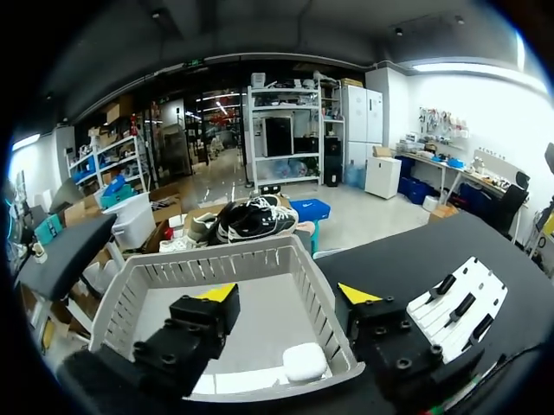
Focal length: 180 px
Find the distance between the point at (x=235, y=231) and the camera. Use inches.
20.4
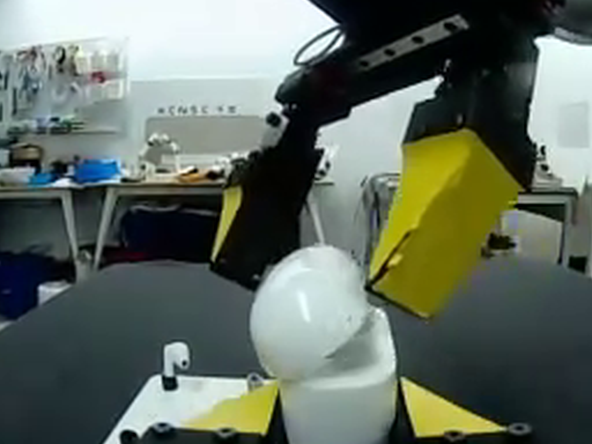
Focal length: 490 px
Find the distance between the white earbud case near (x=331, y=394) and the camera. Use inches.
3.8
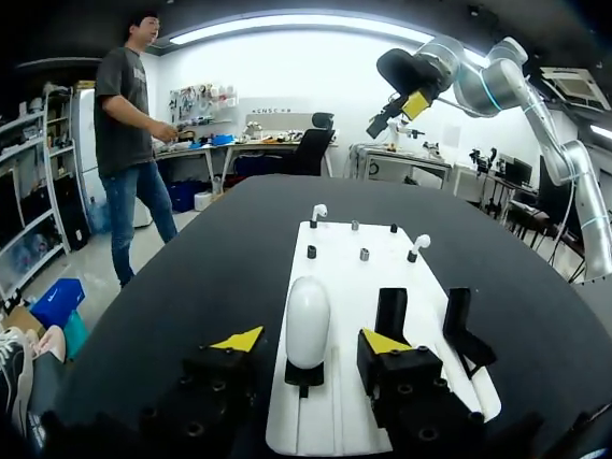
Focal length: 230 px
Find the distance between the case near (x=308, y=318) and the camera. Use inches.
4.1
